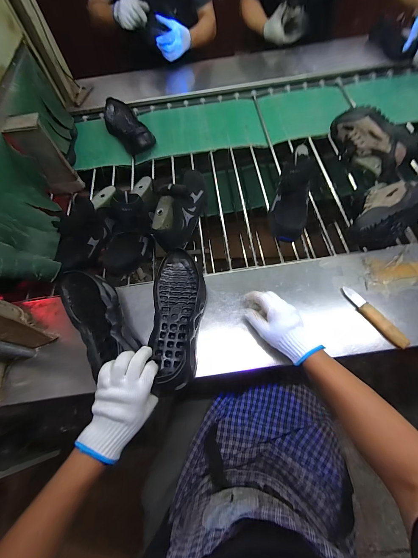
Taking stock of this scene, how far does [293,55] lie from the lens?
3.395 ft

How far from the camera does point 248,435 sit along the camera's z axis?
0.52 m

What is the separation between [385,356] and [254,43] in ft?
5.60

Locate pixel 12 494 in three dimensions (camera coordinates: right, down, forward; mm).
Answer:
(-552, 604, 683)

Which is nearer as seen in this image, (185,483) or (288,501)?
(288,501)

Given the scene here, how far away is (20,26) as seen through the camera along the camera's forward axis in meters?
0.73

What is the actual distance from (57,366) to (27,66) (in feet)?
2.89

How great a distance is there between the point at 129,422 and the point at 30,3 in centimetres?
123.8

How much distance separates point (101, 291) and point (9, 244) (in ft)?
0.79

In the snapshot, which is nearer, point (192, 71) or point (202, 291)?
point (202, 291)

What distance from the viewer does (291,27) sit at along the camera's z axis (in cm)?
95.3

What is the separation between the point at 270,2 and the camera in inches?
45.81

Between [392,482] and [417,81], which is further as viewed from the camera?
[417,81]

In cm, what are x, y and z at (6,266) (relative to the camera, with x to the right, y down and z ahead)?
(-43.2, -2.8, 51.8)

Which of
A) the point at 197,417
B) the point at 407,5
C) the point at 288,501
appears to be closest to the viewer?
the point at 288,501

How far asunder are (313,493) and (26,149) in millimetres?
1019

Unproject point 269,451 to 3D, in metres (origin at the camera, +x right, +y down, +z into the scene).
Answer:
(0.127, 0.360, 0.507)

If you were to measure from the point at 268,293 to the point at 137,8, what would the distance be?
4.049ft

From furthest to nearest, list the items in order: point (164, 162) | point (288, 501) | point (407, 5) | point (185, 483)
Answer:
point (407, 5) > point (164, 162) > point (185, 483) > point (288, 501)

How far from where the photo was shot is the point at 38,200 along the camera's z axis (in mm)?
648

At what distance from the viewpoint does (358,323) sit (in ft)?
1.74

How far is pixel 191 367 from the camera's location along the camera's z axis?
48.6 cm

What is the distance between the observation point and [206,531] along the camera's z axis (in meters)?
0.29
